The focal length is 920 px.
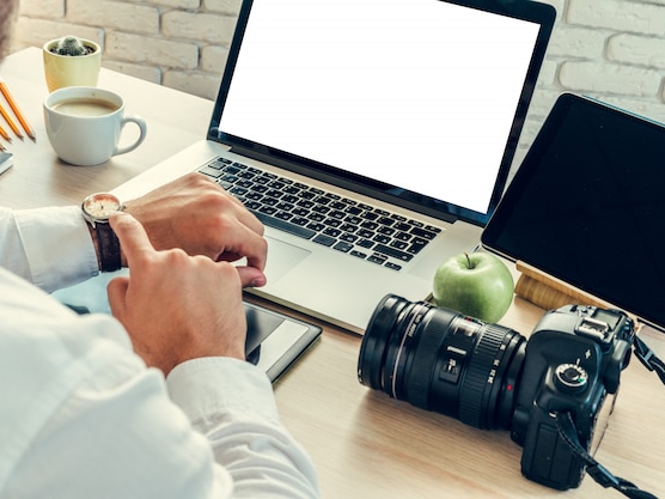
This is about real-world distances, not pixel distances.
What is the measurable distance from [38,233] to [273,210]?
1.00 ft

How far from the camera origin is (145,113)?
1432 mm

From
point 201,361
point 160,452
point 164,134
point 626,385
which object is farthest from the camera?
point 164,134

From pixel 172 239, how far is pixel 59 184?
0.89 feet

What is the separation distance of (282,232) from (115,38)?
48.1 inches

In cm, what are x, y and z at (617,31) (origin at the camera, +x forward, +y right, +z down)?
(203, 63, -48)

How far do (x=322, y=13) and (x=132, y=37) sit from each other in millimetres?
1054

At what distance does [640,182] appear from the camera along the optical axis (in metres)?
0.94

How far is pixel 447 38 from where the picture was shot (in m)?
1.17

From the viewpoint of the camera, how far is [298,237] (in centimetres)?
114

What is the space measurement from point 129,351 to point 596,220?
23.1 inches

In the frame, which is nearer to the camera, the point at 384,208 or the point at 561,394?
the point at 561,394

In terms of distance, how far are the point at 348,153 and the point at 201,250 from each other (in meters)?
0.29

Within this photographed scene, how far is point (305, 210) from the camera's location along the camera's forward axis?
1.19 metres

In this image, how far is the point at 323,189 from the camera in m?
1.24

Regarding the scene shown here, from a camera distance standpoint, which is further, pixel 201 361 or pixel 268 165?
pixel 268 165

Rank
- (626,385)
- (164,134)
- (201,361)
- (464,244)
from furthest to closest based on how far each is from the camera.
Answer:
(164,134) > (464,244) > (626,385) > (201,361)

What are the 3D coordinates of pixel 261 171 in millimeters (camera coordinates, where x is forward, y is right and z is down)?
(1263, -98, -107)

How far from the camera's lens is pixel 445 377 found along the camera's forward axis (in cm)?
87

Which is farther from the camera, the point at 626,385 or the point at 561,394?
the point at 626,385

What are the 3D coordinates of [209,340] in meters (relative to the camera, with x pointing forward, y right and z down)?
(0.81, -0.11, 0.08)

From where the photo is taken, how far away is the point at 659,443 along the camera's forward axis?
34.8 inches

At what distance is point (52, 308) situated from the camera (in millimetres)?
525
